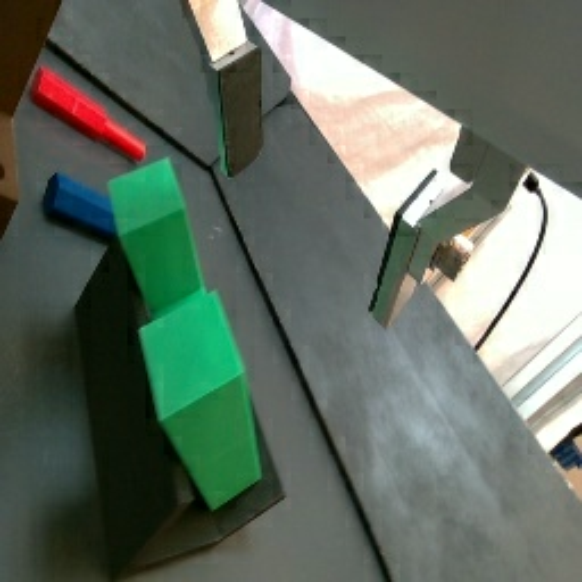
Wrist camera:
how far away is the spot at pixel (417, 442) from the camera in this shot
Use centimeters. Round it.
35

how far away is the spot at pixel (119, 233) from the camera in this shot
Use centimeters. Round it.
15

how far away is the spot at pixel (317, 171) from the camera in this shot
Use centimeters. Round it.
55

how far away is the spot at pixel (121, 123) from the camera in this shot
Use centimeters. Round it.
40

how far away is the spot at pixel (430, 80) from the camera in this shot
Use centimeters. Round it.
7

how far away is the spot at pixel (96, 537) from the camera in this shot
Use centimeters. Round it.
15

